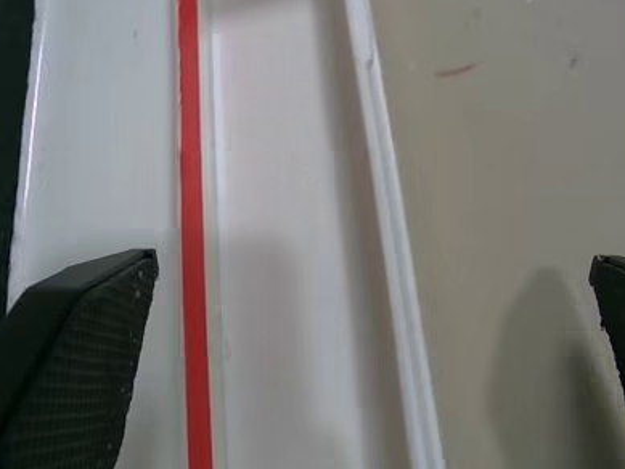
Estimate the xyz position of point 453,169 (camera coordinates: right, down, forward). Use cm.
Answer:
(2.6, -1.2, 11.8)

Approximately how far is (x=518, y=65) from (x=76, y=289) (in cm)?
9.3

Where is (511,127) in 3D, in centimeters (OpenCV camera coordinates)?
(3.8, -2.0, 11.9)

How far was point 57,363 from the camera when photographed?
0.067m

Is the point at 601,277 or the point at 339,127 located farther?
the point at 339,127

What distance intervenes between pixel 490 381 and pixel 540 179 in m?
0.038

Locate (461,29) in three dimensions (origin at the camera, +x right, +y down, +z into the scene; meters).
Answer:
(0.031, -0.042, 0.129)

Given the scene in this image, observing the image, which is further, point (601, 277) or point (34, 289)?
point (601, 277)

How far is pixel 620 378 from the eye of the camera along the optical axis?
0.308ft

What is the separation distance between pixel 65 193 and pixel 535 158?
0.095 meters

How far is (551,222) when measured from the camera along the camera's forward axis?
110 mm

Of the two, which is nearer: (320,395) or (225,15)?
(320,395)

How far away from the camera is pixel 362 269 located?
0.118 metres

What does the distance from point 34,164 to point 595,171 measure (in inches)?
4.52

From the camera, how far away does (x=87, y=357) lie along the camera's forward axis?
0.247 ft

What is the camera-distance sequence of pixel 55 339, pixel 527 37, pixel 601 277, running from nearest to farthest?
pixel 55 339 → pixel 601 277 → pixel 527 37

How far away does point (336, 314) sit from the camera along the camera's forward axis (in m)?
0.115

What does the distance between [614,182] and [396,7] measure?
0.189 ft

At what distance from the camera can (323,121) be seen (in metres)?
0.131

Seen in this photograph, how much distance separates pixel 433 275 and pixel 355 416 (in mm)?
28

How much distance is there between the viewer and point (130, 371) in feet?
0.298

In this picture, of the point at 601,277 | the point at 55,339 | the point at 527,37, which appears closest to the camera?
the point at 55,339

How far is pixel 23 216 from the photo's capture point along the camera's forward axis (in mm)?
135
